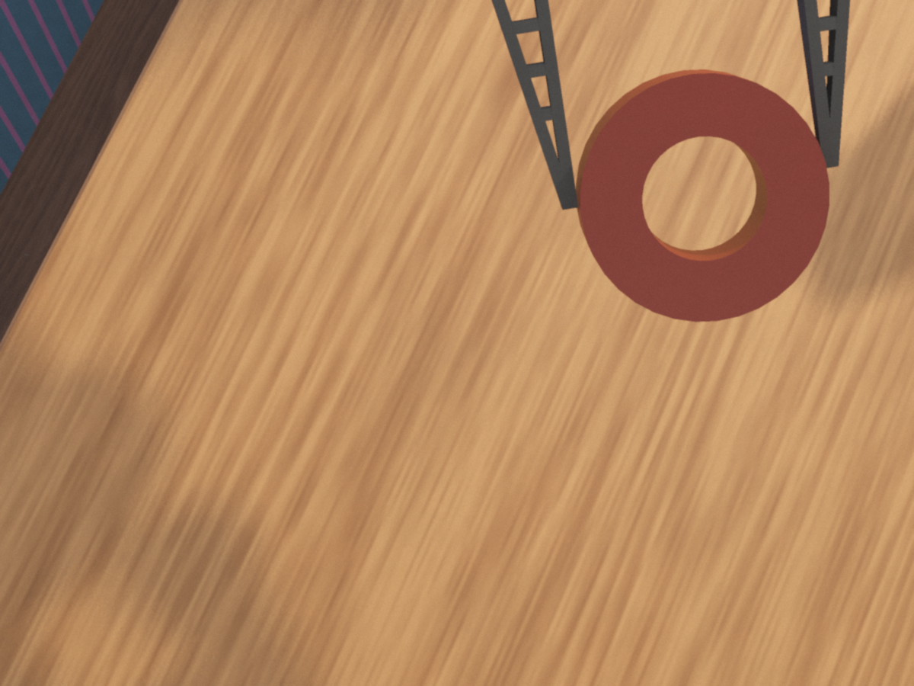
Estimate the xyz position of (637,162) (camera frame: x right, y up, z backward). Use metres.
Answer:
(0.046, 0.046, -0.488)

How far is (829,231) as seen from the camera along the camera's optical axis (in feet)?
2.241

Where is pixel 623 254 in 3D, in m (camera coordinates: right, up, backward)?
(0.043, 0.023, -0.493)

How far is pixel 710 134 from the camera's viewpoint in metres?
0.487

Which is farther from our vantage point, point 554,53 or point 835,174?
point 835,174

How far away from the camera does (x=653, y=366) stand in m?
0.670

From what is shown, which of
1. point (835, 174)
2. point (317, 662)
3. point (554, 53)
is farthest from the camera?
point (835, 174)

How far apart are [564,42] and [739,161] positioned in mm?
77

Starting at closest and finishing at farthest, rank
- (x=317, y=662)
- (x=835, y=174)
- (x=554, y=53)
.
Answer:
1. (x=554, y=53)
2. (x=317, y=662)
3. (x=835, y=174)

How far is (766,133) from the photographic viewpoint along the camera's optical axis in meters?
0.487

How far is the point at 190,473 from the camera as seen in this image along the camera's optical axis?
659 mm

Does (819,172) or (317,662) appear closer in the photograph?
(819,172)

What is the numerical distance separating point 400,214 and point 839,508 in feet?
0.607

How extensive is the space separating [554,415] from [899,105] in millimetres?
172

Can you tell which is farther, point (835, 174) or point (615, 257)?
point (835, 174)

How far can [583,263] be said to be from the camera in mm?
679

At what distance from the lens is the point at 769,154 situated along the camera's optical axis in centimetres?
48.8

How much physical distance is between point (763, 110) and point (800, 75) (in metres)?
0.221

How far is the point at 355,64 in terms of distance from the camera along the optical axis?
69.8 cm

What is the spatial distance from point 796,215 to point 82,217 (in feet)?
0.961

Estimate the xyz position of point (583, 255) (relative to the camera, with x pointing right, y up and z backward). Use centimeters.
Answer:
(4.5, 3.1, -68.0)

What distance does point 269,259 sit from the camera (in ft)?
2.229

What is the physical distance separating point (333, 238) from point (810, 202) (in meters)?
0.234
